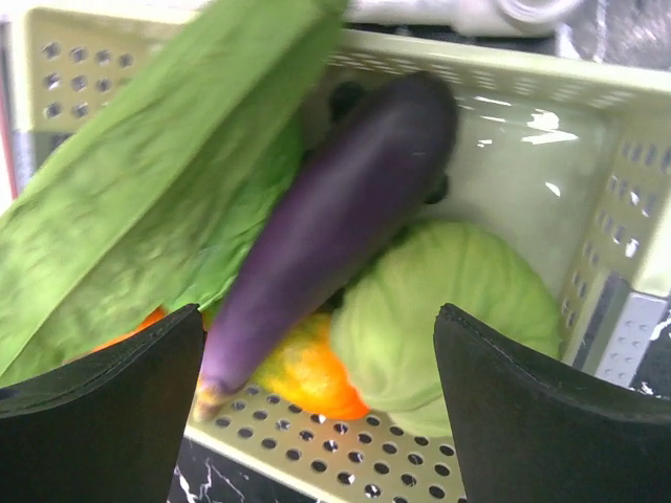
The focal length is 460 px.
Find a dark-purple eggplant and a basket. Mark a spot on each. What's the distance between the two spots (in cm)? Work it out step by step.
Dark-purple eggplant: pixel (370, 175), depth: about 16.4 cm
Basket: pixel (645, 123), depth: about 16.1 cm
Gap in the image plane: about 10.0 cm
Depth gap = 16.4 - 16.1 = 0.3 cm
Distance = sqrt(gap in the image plane^2 + depth gap^2) = sqrt(10.0^2 + 0.3^2) = 10.0 cm
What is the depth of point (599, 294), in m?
0.176
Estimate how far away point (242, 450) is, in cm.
23.9
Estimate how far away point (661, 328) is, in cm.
22.0
